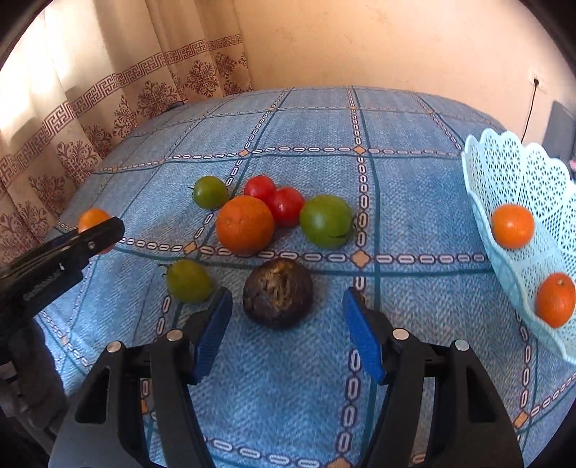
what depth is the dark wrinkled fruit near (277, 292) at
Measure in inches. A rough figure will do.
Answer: Around 4 in.
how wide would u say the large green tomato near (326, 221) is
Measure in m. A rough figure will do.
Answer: Somewhere near 0.03 m.
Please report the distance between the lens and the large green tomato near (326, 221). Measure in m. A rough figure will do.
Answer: Its depth is about 0.13 m.
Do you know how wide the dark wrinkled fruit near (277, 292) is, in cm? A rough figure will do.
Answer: It measures about 4 cm.
